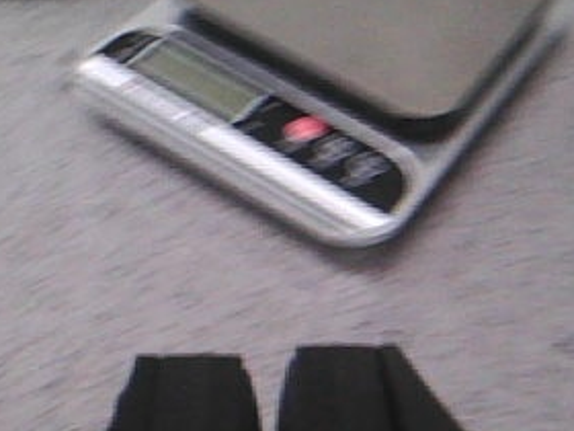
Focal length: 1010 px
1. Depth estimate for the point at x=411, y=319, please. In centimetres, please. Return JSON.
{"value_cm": 36.5}
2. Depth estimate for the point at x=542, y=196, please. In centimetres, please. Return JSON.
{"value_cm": 41.8}
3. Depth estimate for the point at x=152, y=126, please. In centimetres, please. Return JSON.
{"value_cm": 38.6}
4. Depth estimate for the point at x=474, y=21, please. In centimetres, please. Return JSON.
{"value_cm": 43.1}
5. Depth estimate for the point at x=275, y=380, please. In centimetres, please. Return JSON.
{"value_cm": 34.0}
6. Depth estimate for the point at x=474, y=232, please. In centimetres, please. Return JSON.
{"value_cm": 39.8}
